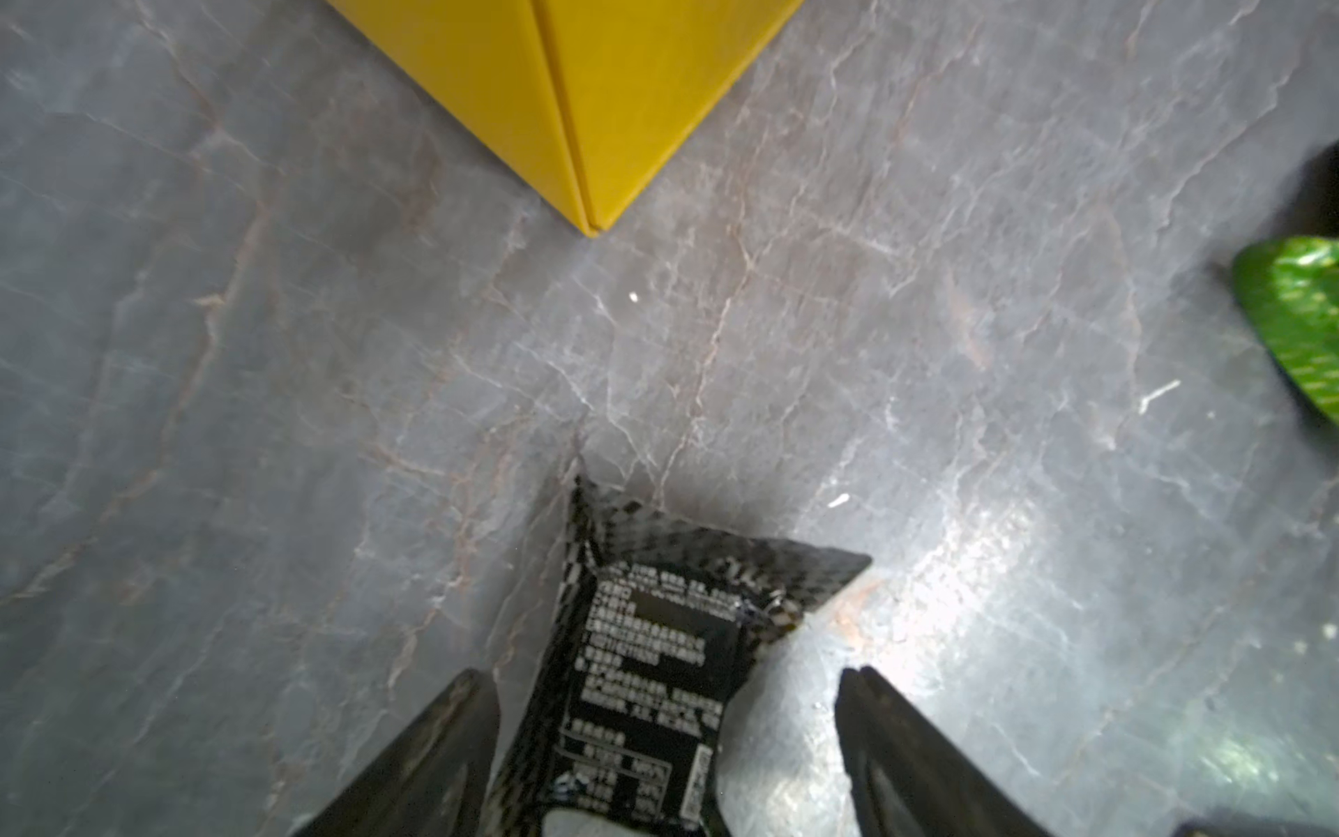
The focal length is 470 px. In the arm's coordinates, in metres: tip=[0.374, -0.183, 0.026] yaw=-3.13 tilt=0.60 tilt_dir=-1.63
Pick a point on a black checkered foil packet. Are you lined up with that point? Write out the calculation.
Black checkered foil packet: pixel (676, 597)
Where the gripper would land if it went straight down: (664, 681)
Gap right in the image ≈ 0.003 m
Gap up in the image ≈ 0.016 m
Image right, in the arm's axes = (cos(yaw), sin(yaw)) = (cos(-3.13), sin(-3.13)) = (-1.000, -0.012)
Image up, in the arm's axes = (-sin(yaw), cos(yaw)) = (0.012, -1.000)
Move = gap right × image right + gap up × image up = 0.003 × (-1.000, -0.012) + 0.016 × (0.012, -1.000) = (-0.003, -0.016) m
Target = tip + move = (0.374, -0.183) + (-0.003, -0.016) = (0.371, -0.199) m
Length of the move = √((-0.003)² + (-0.016)²) = 0.016 m
Lined up (within 0.02 m)? 0.016 < 0.02, so yes
